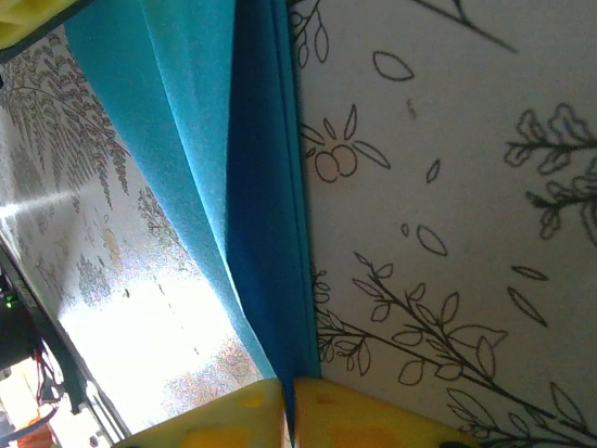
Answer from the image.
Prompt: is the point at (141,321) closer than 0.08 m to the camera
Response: No

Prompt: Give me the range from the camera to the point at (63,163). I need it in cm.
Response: 17.4 cm

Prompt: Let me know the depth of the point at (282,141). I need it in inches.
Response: 2.8 in

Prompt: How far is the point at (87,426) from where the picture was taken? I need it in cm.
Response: 36.6 cm

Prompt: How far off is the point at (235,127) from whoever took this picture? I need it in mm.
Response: 76 mm

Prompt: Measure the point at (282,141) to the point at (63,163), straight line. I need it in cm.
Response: 14.1 cm

